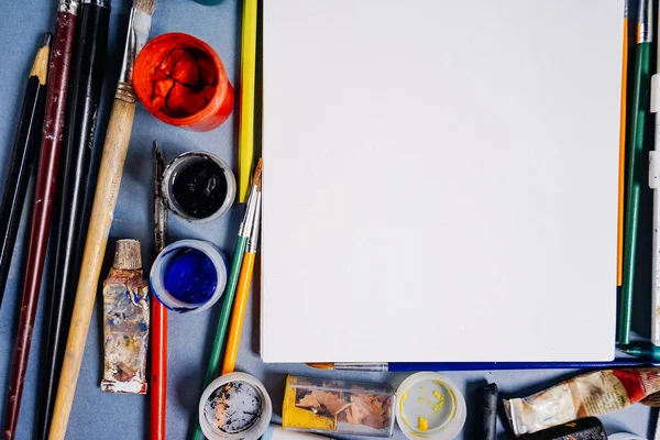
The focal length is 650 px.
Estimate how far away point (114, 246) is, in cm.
33.4
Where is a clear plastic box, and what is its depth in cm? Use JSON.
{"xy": [338, 407], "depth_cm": 33.9}
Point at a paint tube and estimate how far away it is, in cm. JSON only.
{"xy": [125, 322], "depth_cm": 32.9}
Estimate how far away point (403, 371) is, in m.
0.334
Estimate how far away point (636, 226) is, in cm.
33.6
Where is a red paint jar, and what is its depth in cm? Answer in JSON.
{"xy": [183, 83], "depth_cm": 31.3}
